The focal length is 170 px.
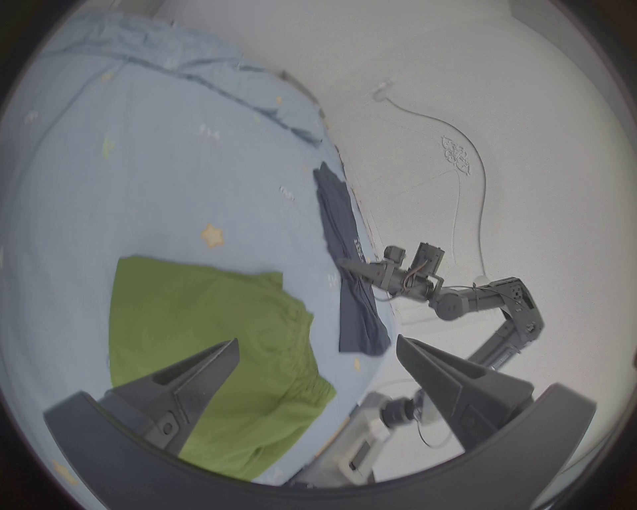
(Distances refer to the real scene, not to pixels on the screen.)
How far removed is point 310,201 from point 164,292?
16.76 inches

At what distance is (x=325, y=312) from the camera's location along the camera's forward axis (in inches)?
14.96

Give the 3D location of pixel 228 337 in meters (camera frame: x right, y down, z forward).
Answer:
(-0.106, 0.097, 0.177)

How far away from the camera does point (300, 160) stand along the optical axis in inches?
21.23

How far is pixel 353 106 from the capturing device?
91.0 centimetres

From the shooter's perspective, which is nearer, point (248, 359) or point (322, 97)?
point (248, 359)

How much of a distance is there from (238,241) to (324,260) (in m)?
0.237

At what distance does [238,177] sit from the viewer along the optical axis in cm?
30.7

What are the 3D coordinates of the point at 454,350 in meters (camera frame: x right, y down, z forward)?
(0.610, 0.429, 0.585)

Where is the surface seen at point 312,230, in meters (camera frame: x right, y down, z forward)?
(-0.016, -0.065, 0.451)

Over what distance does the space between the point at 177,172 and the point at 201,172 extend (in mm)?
43

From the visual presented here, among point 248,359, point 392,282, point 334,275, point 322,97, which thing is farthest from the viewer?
point 322,97

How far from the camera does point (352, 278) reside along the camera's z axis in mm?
506

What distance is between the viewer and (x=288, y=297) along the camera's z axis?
0.798ft

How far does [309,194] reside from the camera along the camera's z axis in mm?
506

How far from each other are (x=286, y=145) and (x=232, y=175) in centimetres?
29.8

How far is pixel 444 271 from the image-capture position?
0.646 metres

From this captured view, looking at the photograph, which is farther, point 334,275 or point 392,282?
point 334,275

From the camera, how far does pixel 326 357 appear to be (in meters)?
0.329

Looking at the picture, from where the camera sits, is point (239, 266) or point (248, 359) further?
point (239, 266)

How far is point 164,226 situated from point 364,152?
1.002 metres

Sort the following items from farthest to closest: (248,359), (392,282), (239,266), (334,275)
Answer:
1. (334,275)
2. (392,282)
3. (239,266)
4. (248,359)

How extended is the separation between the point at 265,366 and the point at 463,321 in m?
0.811
